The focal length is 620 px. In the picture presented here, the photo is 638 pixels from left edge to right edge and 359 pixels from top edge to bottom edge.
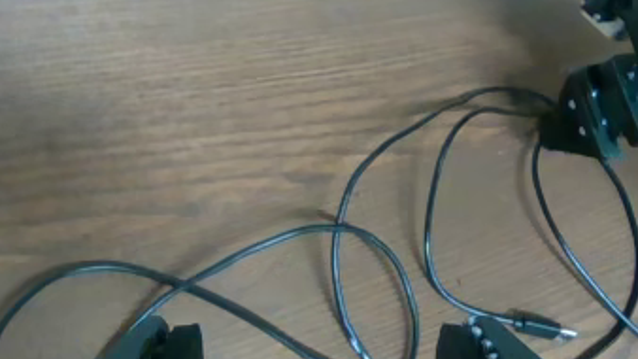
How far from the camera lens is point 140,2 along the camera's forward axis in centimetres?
46.6

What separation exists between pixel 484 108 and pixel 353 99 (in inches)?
4.77

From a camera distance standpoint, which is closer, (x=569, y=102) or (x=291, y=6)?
(x=569, y=102)

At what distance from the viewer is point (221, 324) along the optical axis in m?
0.384

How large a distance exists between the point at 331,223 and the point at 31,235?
192mm

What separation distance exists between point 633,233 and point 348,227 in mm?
258

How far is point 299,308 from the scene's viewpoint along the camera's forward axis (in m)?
0.403

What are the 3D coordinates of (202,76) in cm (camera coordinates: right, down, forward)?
(-8.7, -7.7, 45.4)

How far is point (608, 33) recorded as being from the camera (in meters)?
0.453

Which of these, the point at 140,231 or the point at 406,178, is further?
the point at 406,178

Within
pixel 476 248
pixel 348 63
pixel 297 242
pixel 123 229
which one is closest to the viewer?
pixel 123 229

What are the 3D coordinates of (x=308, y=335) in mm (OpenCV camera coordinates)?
(-7, 98, 398)

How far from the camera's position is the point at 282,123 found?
1.504ft

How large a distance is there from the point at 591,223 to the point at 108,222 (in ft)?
1.240

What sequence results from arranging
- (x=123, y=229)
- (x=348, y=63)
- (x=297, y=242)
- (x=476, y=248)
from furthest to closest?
(x=348, y=63) → (x=476, y=248) → (x=297, y=242) → (x=123, y=229)

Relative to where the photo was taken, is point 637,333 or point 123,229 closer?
point 123,229

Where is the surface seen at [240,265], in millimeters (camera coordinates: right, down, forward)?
(-51, 55, 403)

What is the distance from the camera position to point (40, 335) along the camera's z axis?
0.351 meters

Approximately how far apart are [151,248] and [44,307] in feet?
0.226

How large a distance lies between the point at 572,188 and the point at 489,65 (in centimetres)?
13.0

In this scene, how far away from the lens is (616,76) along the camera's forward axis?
418 millimetres

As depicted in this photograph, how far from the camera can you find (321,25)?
0.511m

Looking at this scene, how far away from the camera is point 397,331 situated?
0.418 meters
